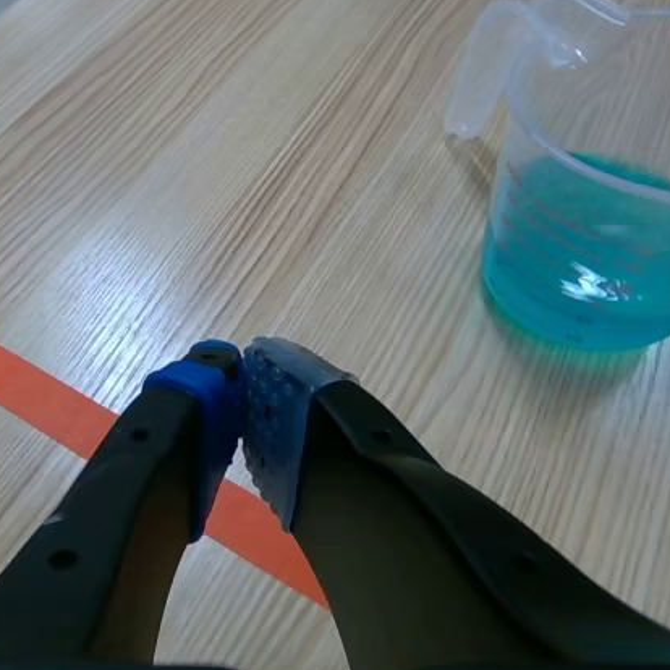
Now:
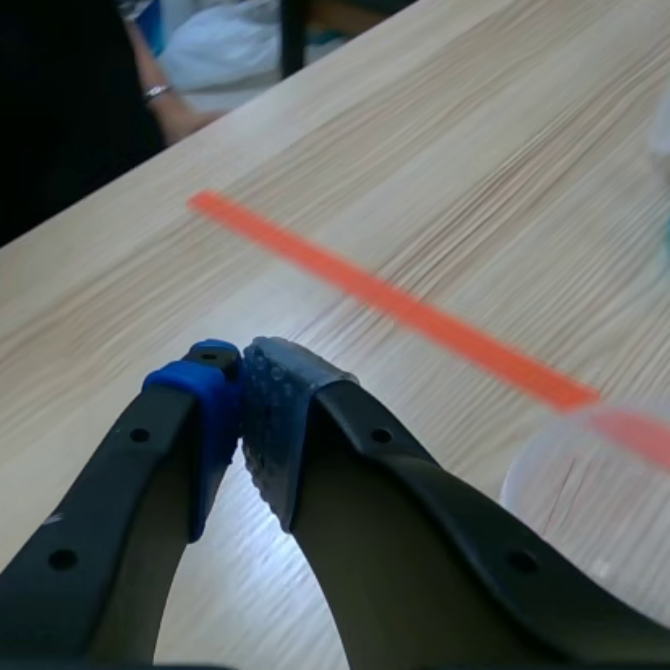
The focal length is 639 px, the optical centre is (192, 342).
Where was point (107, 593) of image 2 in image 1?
on the gripper
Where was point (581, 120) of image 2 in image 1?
[361, 85]
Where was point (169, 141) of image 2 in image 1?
out of view
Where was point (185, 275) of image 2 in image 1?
out of view
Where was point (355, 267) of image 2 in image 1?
[67, 387]
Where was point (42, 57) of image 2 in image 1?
out of view
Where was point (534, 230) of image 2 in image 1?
[314, 284]
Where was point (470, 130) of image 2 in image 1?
[221, 111]
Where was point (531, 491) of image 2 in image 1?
out of view
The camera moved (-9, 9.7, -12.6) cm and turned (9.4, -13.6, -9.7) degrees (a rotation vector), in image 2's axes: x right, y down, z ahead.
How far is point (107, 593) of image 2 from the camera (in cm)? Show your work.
Same point in image 1: it moves with the camera, so can't triangulate
Depth by eye ≈ 6.1 cm
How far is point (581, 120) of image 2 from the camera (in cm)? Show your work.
Same point in image 1: (361, 85)
Lens distortion: small
With the camera's turn undone = (361, 85) rotated by (-9.4, 13.6, 9.7) degrees = (560, 227)
Parallax in y = 227 - 120 = 107 px
Pixels from centre = 227 - 342 = -115 px
Depth = (focal length · move down - pixels from centre · move ahead) / parallax = (639 · 9.7 - (-115) · (-12.6)) / 107 = (6198.3 - 1449) / 107 = 4749.3 / 107 = 44.4 cm
